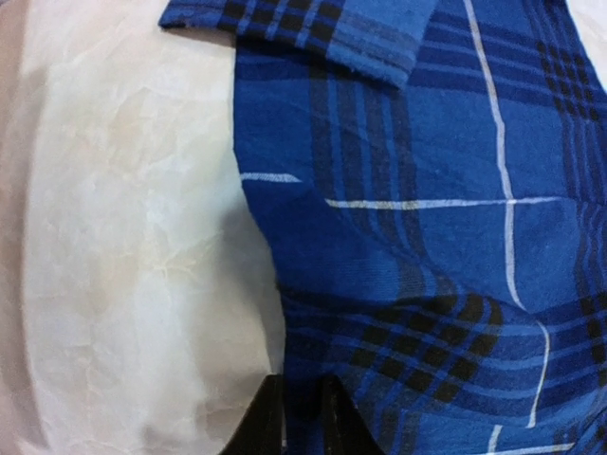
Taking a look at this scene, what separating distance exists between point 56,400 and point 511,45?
242mm

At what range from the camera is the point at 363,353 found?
0.09 meters

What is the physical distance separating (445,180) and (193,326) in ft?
0.31

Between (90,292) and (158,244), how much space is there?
0.109 feet

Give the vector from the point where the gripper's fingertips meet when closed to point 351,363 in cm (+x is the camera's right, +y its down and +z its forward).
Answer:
(1.5, -0.9, 0.1)

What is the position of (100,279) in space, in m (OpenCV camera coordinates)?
(-0.069, 0.020, 0.095)

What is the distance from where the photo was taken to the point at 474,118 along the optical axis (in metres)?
0.10

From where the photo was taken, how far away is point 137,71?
100 mm

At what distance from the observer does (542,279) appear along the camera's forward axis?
9.5 centimetres

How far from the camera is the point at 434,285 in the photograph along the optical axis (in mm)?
94

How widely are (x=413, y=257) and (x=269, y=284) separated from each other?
0.148ft

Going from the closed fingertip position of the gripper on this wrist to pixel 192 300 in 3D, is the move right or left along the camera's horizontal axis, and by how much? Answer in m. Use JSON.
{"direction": "left", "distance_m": 0.035}

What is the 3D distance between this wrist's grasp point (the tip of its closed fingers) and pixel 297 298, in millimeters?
30

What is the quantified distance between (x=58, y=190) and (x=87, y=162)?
0.055 ft

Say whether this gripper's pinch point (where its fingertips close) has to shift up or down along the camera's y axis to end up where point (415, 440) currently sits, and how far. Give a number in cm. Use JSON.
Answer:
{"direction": "down", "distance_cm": 2.4}

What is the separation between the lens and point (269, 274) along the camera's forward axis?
0.320 feet

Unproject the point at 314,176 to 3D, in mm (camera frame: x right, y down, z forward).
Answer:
(4, -14, 98)

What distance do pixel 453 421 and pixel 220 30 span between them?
16.5 cm

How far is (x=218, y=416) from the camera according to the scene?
94mm

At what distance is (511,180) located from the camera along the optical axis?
0.323 ft

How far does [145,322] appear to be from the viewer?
9.5 cm

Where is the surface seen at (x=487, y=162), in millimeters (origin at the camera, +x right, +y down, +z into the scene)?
(65, -21, 99)
